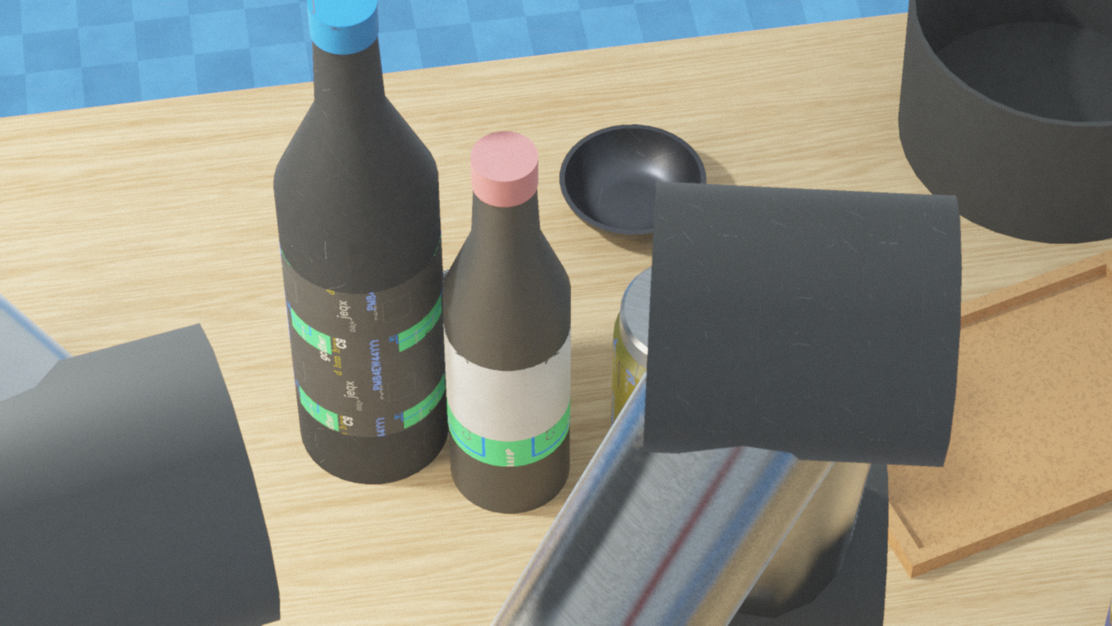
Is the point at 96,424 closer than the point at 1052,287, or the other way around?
the point at 96,424

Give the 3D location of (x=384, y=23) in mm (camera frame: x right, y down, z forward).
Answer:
(-158, -268, 2740)

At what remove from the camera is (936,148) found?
1572mm

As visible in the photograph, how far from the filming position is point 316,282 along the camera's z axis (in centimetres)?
136.4

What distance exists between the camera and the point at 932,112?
1.559m

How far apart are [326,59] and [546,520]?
0.298m

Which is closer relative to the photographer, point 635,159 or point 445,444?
point 445,444

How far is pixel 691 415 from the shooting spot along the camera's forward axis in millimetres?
944

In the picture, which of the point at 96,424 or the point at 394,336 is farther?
the point at 394,336

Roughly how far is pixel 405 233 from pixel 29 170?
13.74 inches

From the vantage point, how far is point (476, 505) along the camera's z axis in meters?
1.471

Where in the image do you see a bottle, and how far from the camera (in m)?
[361,264], 1.346 m

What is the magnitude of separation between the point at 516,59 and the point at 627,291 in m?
0.287

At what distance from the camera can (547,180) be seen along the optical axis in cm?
160.7

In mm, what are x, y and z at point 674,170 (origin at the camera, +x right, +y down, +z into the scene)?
(64, -77, 1596)

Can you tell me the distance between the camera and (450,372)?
1407 mm

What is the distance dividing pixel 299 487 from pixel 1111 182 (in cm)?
44.9

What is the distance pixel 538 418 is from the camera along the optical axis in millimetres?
1413
